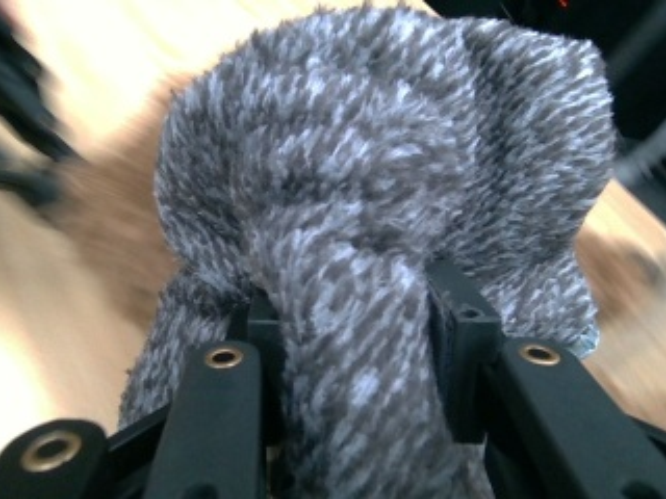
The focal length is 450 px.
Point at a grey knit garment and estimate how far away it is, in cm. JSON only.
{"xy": [394, 177], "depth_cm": 8.3}
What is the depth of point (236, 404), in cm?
6.1
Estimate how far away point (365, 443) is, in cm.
6.9
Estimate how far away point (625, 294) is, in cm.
35.7
